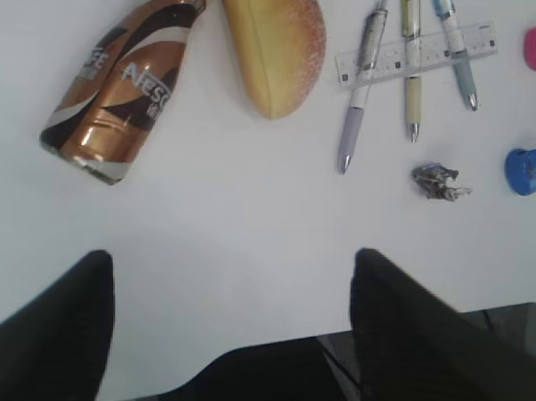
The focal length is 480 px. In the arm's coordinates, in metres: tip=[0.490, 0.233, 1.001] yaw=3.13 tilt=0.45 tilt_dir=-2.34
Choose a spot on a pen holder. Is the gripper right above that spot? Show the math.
Pen holder: pixel (521, 160)
Where the gripper would land: (125, 186)
Offset right in the image ≈ 0.358 m
Offset up in the image ≈ 0.018 m
Image right, in the arm's axes = (cos(yaw), sin(yaw)) = (cos(3.13), sin(3.13)) = (-1.000, 0.012)
Image up, in the arm's axes = (-sin(yaw), cos(yaw)) = (-0.012, -1.000)
Move = offset right × image right + offset up × image up = 0.358 × (-1.000, 0.012) + 0.018 × (-0.012, -1.000) = (-0.358, -0.014) m
New position = tip + move = (0.490, 0.233) + (-0.358, -0.014) = (0.132, 0.219) m
Length of the move = √((-0.358)² + (-0.014)²) = 0.358 m
Lined up (within 0.02 m)? 0.358 ≥ 0.02, so no
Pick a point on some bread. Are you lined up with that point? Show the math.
Bread: pixel (275, 18)
Where the gripper would land: (125, 186)
Offset right in the image ≈ 0.091 m
Offset up in the image ≈ 0.113 m
Image right, in the arm's axes = (cos(yaw), sin(yaw)) = (cos(3.13), sin(3.13)) = (-1.000, 0.012)
Image up, in the arm's axes = (-sin(yaw), cos(yaw)) = (-0.012, -1.000)
Move = offset right × image right + offset up × image up = 0.091 × (-1.000, 0.012) + 0.113 × (-0.012, -1.000) = (-0.092, -0.112) m
New position = tip + move = (0.490, 0.233) + (-0.092, -0.112) = (0.398, 0.121) m
Length of the move = √((-0.092)² + (-0.112)²) = 0.145 m
Lined up (within 0.02 m)? 0.145 ≥ 0.02, so no
